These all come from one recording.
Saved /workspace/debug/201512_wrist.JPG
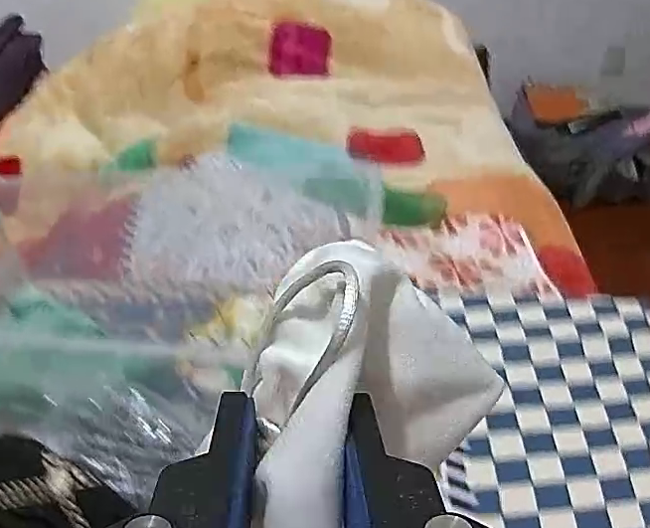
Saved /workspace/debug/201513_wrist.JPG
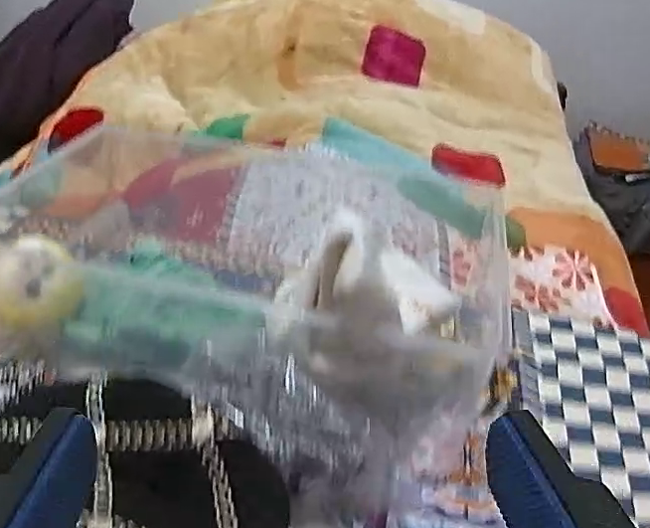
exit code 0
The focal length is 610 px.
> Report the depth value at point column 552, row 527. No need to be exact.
Approx. 84 millimeters
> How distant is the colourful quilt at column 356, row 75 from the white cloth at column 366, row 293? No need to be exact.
Approx. 661 millimeters
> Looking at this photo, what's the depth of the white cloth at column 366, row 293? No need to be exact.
Approx. 210 millimeters
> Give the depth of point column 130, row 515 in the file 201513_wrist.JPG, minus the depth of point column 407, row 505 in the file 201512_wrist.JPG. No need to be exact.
106 millimeters
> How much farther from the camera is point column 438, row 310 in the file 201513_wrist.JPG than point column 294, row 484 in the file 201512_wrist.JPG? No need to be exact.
182 millimeters
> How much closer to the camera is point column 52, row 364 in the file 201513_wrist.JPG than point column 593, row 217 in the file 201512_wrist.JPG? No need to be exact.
1143 millimeters
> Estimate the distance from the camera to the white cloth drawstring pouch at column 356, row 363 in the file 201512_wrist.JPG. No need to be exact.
Approx. 120 millimeters
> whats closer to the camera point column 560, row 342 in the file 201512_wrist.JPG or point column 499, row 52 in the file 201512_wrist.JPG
Point column 560, row 342 in the file 201512_wrist.JPG
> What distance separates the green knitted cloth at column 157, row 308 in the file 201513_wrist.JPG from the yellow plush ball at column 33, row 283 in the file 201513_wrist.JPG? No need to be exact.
Approx. 63 millimeters
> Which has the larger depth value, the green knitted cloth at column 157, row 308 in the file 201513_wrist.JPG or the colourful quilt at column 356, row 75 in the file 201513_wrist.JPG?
The colourful quilt
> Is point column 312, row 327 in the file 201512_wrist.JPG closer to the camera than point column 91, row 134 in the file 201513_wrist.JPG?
Yes
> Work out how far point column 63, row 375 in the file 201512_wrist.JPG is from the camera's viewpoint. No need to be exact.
Approx. 214 millimeters
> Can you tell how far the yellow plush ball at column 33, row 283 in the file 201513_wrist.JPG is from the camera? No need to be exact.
Approx. 248 millimeters
